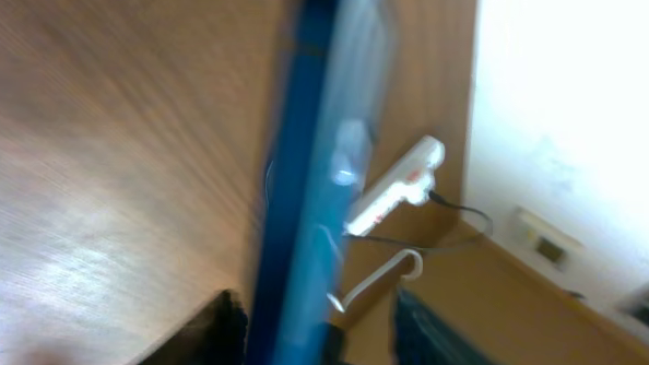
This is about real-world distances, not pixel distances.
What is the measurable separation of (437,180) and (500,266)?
343 mm

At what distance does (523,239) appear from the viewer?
0.802 metres

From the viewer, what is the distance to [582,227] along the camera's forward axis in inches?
24.70

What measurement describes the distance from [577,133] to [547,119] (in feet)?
0.140

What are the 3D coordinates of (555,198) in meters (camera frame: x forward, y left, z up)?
(0.627, -0.407, -0.028)

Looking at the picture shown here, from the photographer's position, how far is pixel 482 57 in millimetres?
529

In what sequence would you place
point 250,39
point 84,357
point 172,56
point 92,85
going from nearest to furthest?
point 92,85 < point 172,56 < point 250,39 < point 84,357

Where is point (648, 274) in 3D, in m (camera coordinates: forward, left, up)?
(0.586, -0.532, -0.152)

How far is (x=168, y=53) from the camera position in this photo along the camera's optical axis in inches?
10.25

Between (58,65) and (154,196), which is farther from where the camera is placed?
(154,196)

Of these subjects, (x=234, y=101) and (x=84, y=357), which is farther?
(x=84, y=357)

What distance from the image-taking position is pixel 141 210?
1.049ft

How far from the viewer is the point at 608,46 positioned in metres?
0.387

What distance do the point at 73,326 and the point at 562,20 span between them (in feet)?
2.018

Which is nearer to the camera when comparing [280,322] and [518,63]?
[280,322]

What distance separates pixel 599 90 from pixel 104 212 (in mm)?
553

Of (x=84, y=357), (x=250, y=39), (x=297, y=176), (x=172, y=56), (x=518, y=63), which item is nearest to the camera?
(x=297, y=176)

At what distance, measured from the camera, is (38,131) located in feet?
0.770

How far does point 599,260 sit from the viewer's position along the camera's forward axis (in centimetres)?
65.3

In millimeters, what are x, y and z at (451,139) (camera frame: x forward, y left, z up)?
(655, -234, 79)

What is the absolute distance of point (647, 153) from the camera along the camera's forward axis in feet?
1.449

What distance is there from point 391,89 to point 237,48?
0.227 m

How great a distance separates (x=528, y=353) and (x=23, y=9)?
3.155 feet
